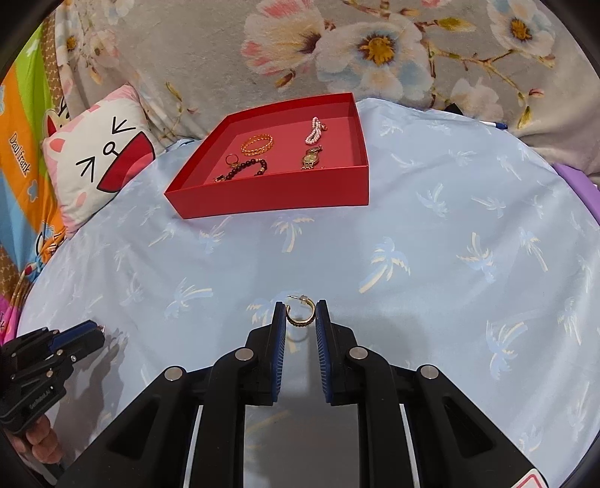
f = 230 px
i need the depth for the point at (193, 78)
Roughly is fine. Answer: Close to 39 cm.
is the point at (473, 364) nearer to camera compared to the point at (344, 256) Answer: Yes
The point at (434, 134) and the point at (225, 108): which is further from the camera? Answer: The point at (225, 108), by depth.
